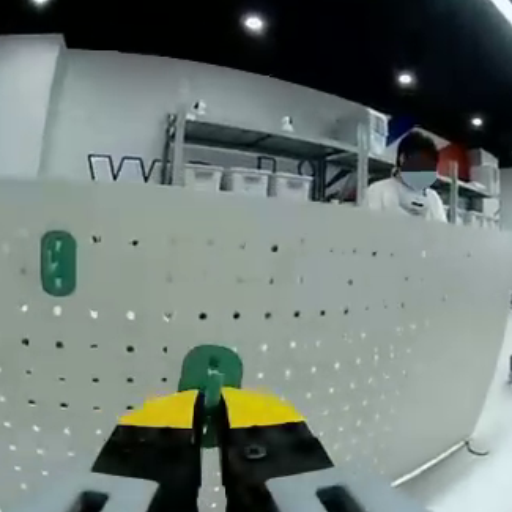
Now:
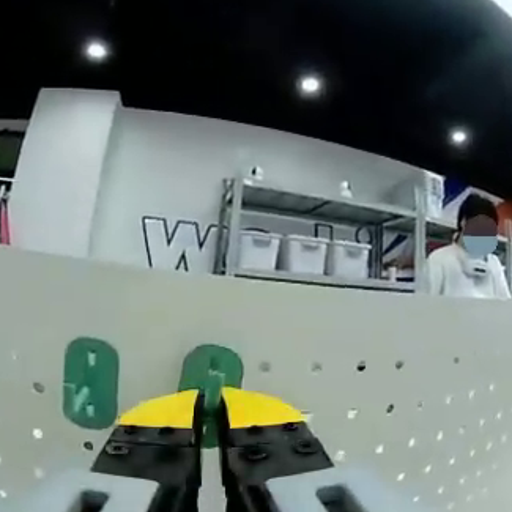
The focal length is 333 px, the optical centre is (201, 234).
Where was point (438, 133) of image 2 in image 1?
[384, 72]
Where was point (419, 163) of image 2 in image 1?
[362, 100]
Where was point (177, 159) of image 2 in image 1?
[121, 97]
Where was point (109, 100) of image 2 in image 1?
[53, 42]
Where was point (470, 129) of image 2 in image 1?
[417, 71]
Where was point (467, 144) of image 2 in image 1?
[413, 84]
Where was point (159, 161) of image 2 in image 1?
[104, 100]
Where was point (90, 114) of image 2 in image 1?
[35, 58]
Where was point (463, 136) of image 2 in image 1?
[410, 77]
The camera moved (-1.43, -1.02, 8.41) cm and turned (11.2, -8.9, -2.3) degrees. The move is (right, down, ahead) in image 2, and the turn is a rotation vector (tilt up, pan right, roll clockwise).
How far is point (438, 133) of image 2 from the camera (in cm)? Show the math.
Same point in image 1: (384, 72)
Lens distortion: too large to triangulate
Estimated depth ≈ 275.0 cm
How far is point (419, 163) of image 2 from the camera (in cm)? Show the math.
Same point in image 1: (362, 100)
Lens distortion: too large to triangulate
Estimated depth ≈ 315.2 cm
